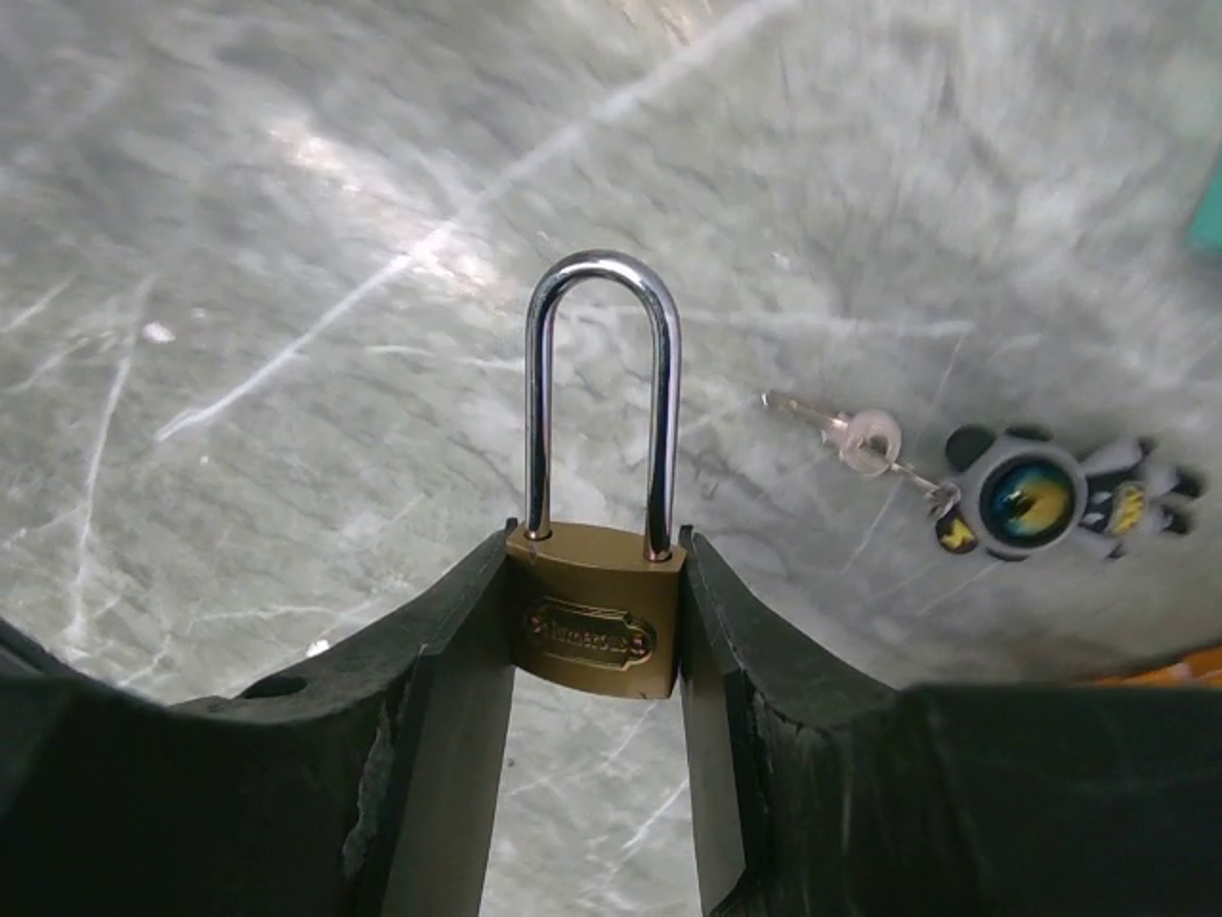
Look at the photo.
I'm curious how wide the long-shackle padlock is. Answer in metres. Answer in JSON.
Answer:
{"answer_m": 0.025}
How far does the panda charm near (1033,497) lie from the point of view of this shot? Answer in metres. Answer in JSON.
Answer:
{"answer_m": 0.162}
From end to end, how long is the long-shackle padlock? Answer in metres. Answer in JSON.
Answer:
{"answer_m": 0.074}
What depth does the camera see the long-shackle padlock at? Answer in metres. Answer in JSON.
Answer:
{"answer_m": 0.123}
